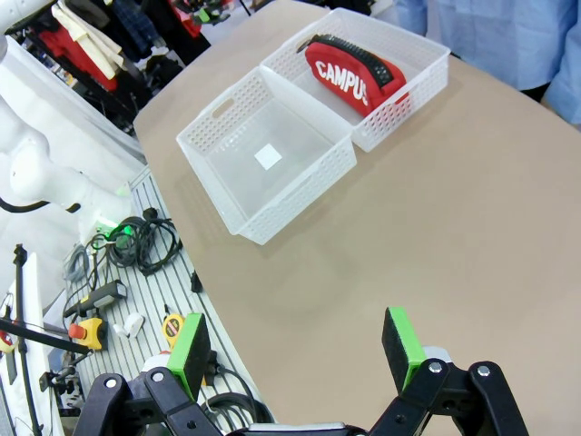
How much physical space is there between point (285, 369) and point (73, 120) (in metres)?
1.90

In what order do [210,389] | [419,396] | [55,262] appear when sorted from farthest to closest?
[55,262]
[210,389]
[419,396]

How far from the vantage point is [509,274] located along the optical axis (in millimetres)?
330

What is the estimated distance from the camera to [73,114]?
1.60 meters

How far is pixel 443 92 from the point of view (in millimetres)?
474

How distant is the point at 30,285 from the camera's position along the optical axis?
92.3 centimetres

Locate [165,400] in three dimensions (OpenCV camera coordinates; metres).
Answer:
(-0.036, 0.051, 0.081)

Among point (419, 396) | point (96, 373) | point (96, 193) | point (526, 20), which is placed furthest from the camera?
point (96, 193)

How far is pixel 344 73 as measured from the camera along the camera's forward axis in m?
0.51

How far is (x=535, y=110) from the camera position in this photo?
389 millimetres

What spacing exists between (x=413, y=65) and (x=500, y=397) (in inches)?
22.22

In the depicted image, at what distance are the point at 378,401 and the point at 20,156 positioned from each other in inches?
34.41

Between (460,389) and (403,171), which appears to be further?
(403,171)

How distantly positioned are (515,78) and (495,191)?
0.27 metres

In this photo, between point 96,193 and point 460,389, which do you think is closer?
point 460,389

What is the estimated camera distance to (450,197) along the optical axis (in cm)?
40.3

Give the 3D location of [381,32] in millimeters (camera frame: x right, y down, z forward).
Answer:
(166, -349, 516)

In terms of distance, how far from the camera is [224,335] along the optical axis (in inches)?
24.19

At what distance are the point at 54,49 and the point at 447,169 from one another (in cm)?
185.2

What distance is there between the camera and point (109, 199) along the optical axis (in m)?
0.87

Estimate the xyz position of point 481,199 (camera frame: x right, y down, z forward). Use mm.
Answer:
(250, -33, 383)

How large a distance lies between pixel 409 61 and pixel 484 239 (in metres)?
0.34

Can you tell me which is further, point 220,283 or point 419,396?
point 220,283
